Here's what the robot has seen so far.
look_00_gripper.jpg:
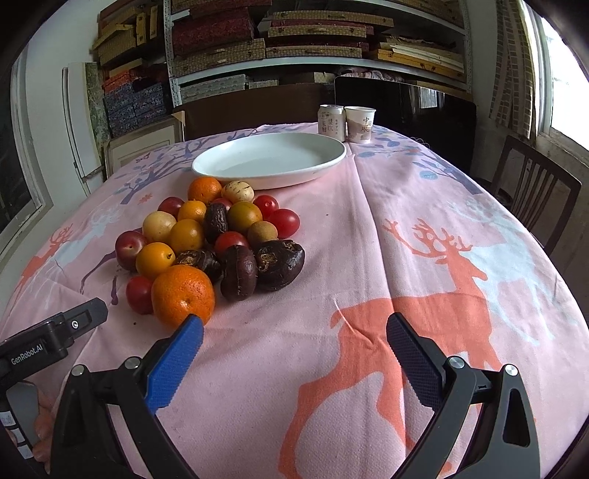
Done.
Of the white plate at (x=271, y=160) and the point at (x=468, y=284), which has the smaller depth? point at (x=468, y=284)
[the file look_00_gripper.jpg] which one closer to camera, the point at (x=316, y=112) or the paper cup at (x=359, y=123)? paper cup at (x=359, y=123)
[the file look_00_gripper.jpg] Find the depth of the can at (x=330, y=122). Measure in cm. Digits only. 44.3
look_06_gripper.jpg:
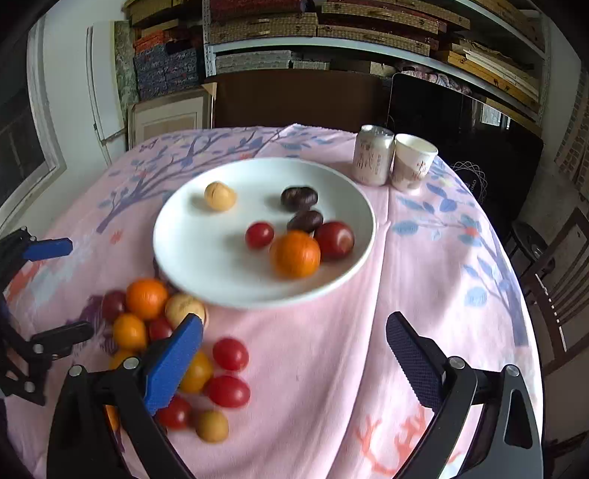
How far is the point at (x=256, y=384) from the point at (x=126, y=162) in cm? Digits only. 60.7
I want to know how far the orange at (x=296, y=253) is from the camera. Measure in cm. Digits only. 19.6
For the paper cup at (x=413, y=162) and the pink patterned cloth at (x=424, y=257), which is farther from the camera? paper cup
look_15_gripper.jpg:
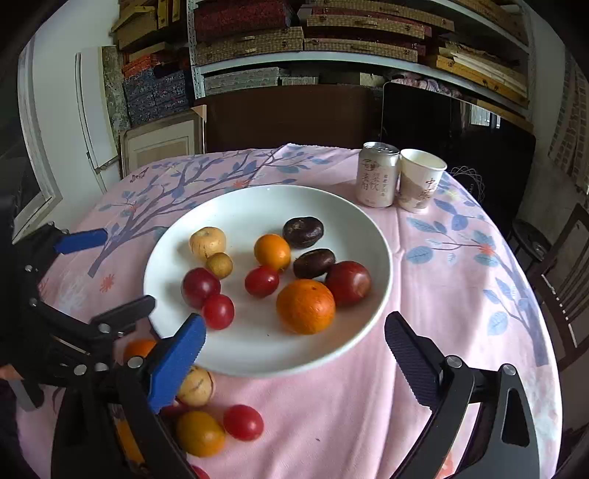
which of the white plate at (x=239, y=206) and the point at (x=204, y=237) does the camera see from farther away white plate at (x=239, y=206)
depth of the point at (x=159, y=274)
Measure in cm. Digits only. 21.0
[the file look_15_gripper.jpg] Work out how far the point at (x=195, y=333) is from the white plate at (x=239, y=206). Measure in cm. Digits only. 23.8
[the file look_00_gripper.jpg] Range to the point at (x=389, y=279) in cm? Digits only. 17.2
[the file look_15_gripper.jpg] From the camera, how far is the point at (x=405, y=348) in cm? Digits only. 8.5
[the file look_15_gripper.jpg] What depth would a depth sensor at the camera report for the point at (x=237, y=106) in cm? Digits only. 93.1
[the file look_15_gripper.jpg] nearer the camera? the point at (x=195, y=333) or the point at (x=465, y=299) point at (x=195, y=333)
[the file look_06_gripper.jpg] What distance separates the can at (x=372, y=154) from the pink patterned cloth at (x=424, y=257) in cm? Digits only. 17.4
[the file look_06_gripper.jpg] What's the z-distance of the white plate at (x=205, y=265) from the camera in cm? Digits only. 23.2
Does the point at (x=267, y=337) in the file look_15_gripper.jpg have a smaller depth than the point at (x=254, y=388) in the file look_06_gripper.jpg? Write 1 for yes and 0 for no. 0
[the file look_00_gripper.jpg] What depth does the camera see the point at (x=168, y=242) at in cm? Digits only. 20.1
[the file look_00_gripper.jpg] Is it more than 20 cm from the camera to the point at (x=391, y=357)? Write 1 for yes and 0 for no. 0
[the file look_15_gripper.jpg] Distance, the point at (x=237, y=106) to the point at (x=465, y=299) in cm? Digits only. 116.7
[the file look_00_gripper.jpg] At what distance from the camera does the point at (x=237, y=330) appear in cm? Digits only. 14.5
